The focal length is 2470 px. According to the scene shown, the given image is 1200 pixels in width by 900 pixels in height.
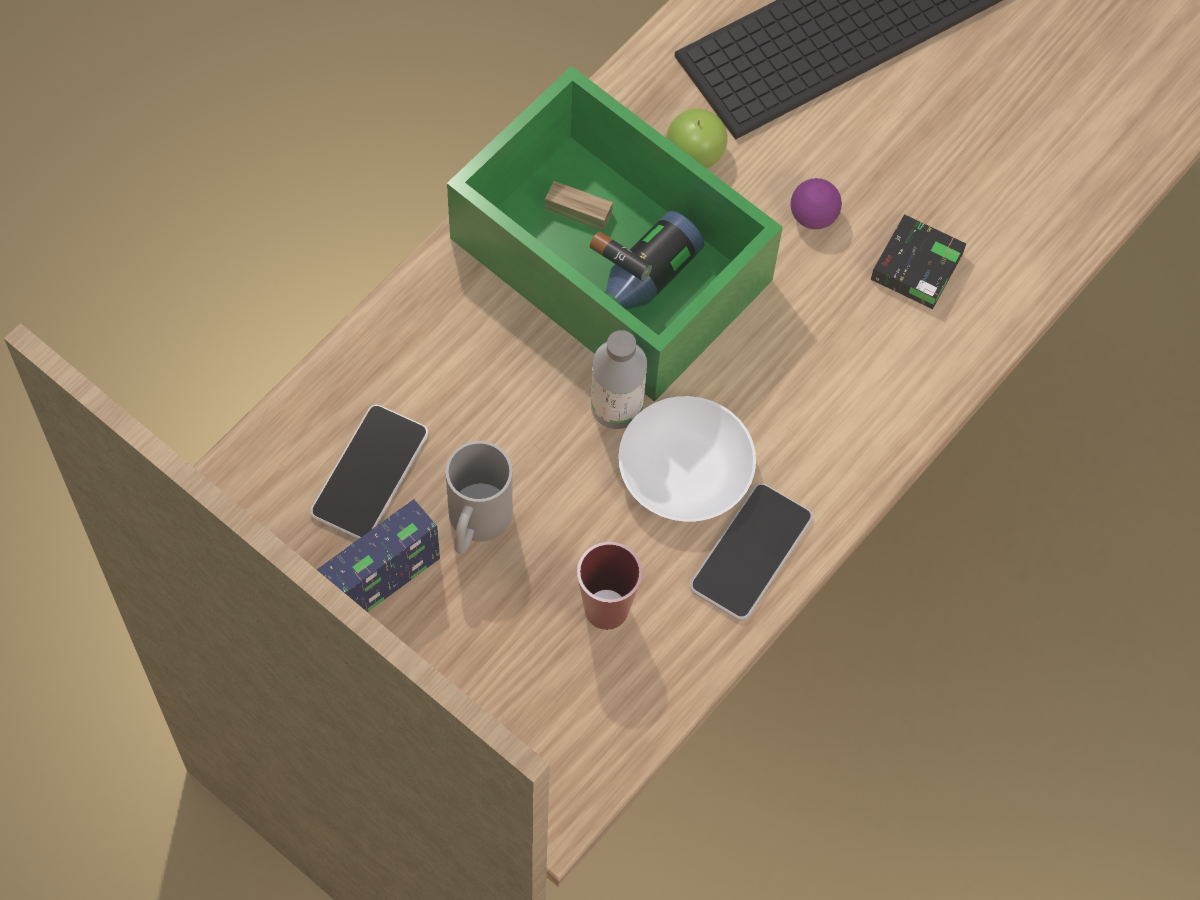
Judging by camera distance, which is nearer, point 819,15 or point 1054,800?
point 819,15

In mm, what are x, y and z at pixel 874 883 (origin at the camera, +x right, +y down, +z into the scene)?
(361, 570, 3253)

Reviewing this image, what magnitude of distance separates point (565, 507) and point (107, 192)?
1322 mm

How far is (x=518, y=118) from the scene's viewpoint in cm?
267.1

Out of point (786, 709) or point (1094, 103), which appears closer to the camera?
point (1094, 103)

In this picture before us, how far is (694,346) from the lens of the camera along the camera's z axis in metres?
2.652

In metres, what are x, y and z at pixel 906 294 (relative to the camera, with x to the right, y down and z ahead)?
(0.338, -0.171, 2.724)

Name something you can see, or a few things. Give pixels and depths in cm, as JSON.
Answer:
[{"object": "block", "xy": [578, 205], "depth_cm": 273.6}, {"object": "bowl", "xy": [687, 458], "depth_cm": 263.7}]

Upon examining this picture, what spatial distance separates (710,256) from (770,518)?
1.055ft

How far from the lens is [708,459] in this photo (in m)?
2.637

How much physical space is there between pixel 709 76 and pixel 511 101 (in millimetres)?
956

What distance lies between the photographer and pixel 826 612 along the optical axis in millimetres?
3409

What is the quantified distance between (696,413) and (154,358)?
3.825ft

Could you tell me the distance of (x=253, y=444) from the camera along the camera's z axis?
263.4cm

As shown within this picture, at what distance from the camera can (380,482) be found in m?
2.611

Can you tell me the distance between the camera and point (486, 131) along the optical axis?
12.181 ft

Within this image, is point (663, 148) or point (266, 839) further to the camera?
point (266, 839)

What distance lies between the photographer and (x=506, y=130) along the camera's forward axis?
2664 mm
